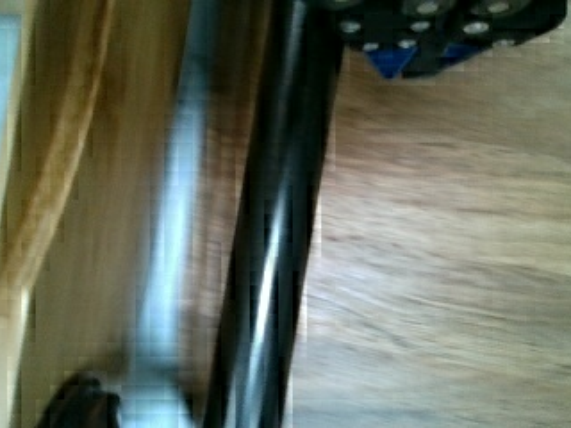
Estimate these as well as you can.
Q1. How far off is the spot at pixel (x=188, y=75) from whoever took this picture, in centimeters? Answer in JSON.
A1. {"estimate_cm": 21.6}

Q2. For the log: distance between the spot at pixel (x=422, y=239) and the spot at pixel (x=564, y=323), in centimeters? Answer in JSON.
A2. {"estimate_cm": 6.4}

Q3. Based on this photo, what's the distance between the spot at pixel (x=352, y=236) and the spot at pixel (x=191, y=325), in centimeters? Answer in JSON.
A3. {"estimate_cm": 7.2}

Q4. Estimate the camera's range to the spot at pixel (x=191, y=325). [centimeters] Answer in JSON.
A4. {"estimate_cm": 21.6}

